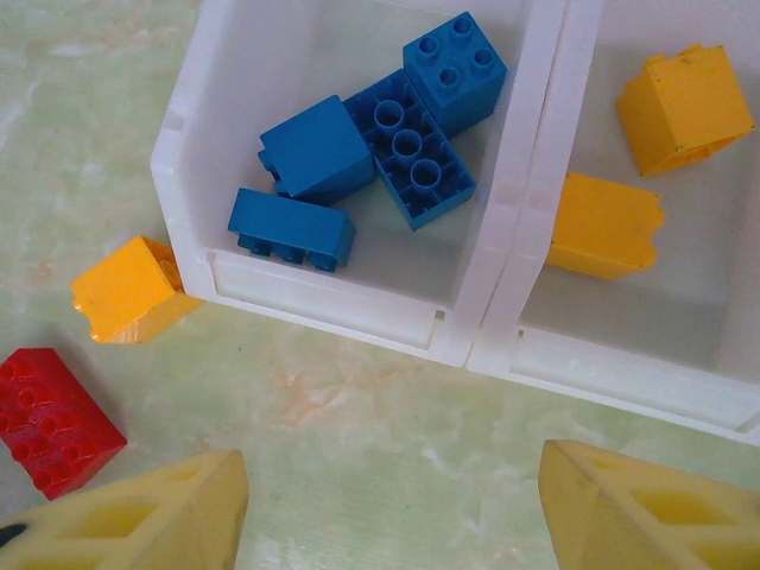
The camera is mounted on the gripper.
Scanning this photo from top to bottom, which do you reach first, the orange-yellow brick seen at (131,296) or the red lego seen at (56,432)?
The orange-yellow brick
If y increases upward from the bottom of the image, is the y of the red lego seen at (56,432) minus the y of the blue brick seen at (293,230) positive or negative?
Negative
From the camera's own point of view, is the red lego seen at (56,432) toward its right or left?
Left
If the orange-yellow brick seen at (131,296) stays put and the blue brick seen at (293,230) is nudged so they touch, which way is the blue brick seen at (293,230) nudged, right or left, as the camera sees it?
Left
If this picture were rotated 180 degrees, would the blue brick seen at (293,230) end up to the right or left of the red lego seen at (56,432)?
Left
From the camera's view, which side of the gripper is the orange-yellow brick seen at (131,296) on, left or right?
Left
